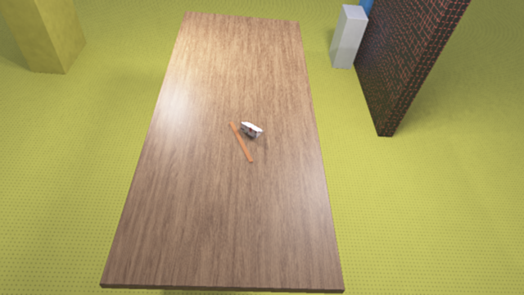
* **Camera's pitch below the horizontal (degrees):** 48
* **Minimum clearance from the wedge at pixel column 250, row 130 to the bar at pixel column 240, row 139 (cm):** 1.3
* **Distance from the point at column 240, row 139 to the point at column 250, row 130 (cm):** 4.8
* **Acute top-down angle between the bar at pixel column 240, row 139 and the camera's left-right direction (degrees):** 66
